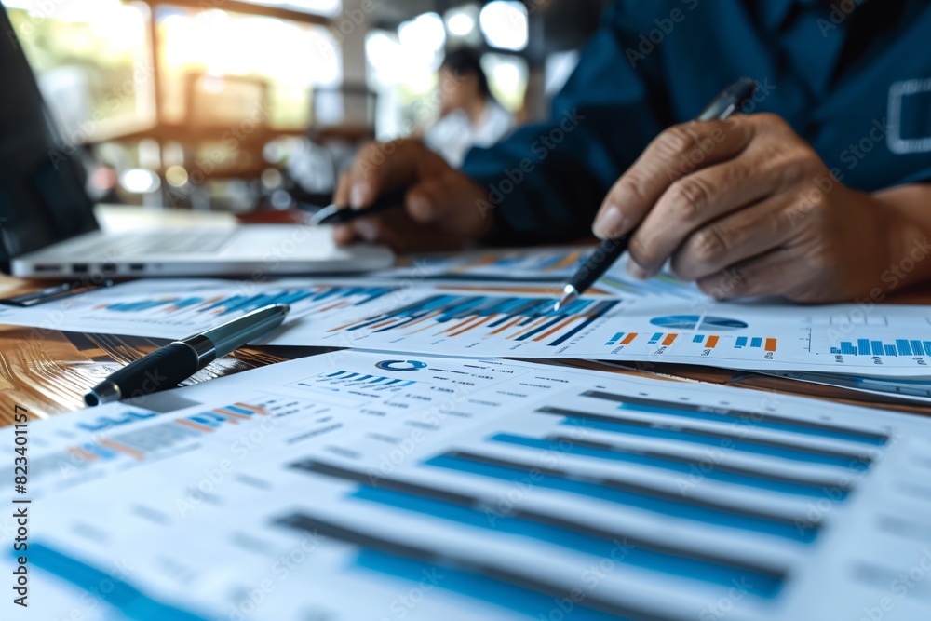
Q: For this image, determine the depth of the silver pen at (184, 357). Reply in plain English.
A: It's 0.371 m away.
